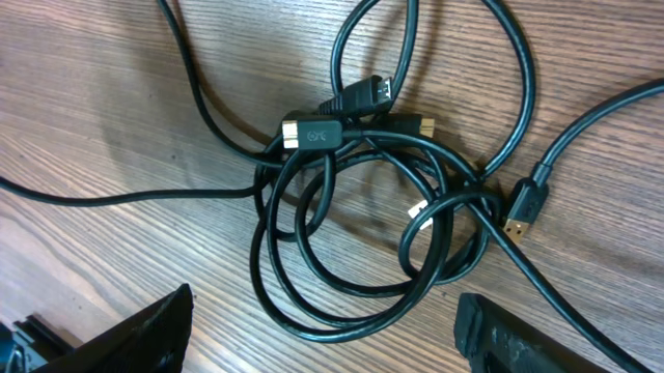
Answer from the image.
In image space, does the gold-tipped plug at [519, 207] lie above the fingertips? Yes.
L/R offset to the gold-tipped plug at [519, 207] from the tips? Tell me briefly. From here, 8.8 cm to the right.
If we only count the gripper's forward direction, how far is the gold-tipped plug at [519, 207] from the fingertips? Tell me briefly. About 6.5 cm, forward only.
